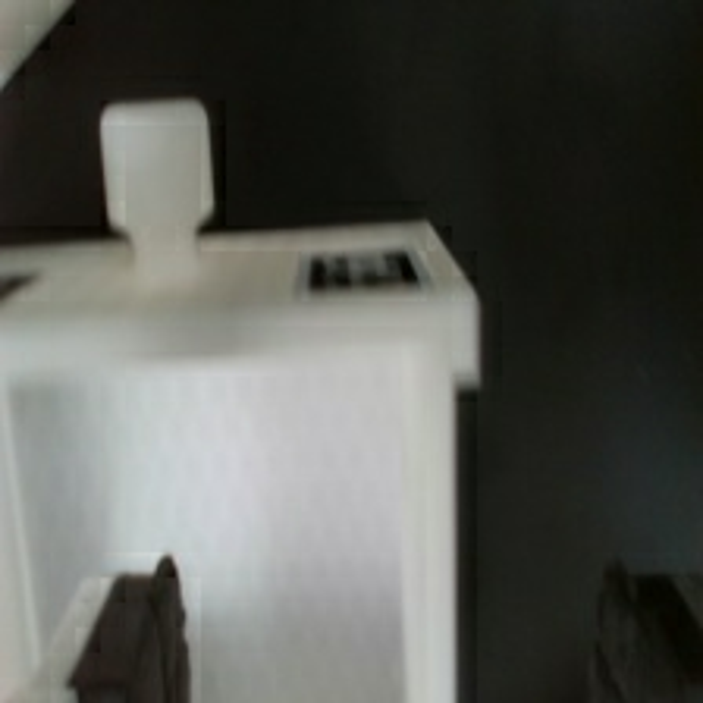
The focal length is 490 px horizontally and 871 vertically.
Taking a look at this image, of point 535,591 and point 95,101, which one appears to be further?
point 535,591

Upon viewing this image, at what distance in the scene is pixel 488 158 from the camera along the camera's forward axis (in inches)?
4.50

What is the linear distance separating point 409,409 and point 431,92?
0.138 ft

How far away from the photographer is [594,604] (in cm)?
13.2

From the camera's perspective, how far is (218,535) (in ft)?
0.412

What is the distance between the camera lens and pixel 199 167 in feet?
0.296

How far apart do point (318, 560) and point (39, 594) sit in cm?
7.1

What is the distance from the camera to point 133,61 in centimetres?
10.8

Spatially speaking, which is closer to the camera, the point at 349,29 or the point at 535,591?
the point at 349,29

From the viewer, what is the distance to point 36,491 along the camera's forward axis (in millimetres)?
122

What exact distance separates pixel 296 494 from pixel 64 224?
0.210 ft

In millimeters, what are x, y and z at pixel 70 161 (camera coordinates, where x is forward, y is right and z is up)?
(111, -64, 23)

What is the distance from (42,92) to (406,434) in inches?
3.67

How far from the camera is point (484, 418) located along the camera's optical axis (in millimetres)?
124

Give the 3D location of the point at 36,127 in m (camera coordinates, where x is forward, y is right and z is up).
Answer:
(0.109, -0.071, 0.027)

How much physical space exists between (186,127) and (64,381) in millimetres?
56

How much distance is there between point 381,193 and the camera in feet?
0.376

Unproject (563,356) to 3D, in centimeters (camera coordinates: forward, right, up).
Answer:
(12.2, 5.1, -0.1)

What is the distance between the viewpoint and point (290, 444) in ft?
0.402

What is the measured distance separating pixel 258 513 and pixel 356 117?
0.060 metres
